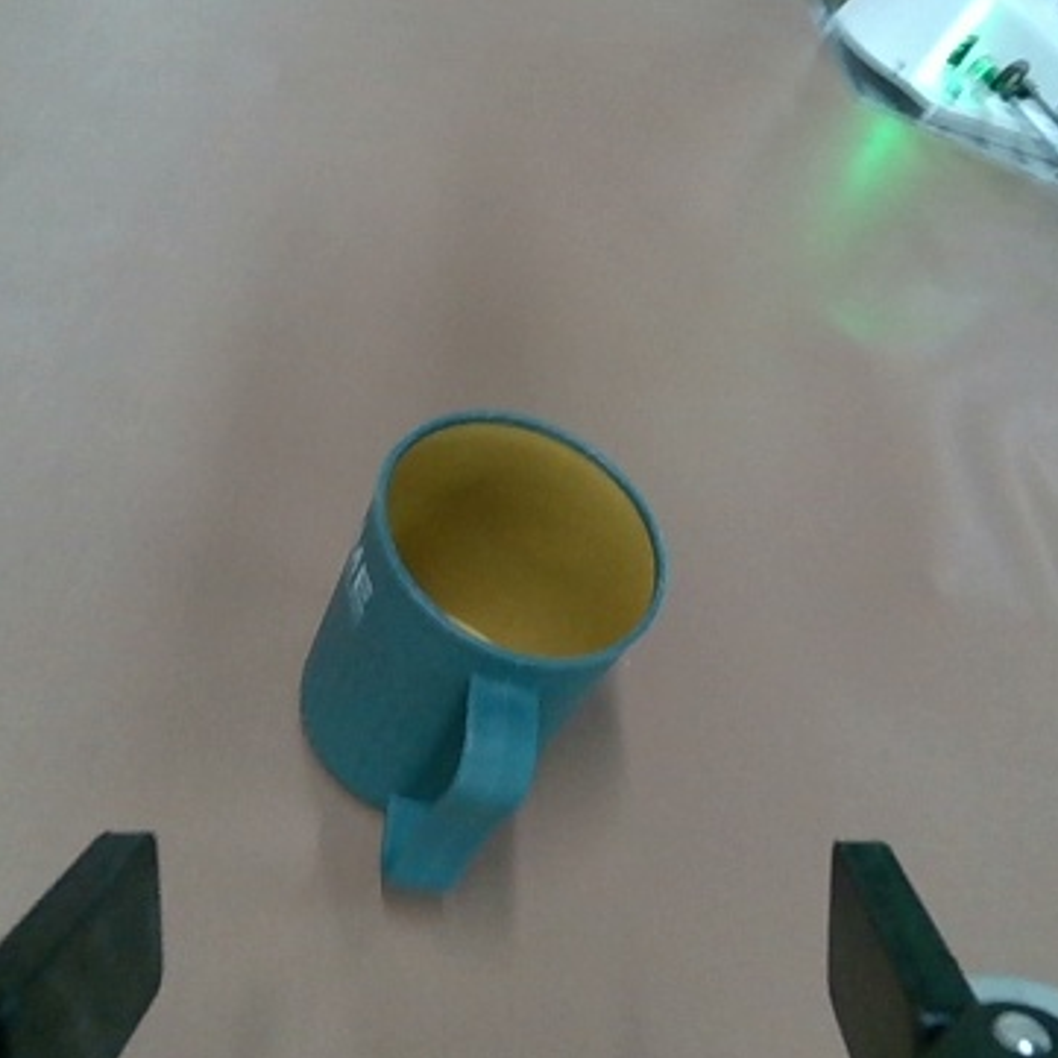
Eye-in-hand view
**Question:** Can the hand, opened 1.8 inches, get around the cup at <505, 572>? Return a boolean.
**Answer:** False

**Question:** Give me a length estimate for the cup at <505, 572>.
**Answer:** 4.6 inches

